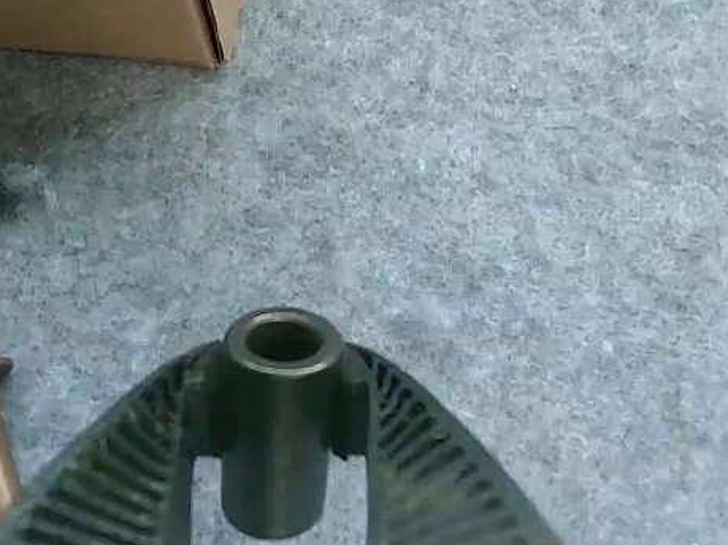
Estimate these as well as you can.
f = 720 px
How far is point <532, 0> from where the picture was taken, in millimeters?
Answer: Approximately 194 millimeters.
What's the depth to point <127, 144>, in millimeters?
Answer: Approximately 180 millimeters.
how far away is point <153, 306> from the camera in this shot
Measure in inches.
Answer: Approximately 6.7 inches.
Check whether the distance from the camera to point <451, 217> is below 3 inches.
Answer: No.
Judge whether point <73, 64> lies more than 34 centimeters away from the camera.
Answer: No.
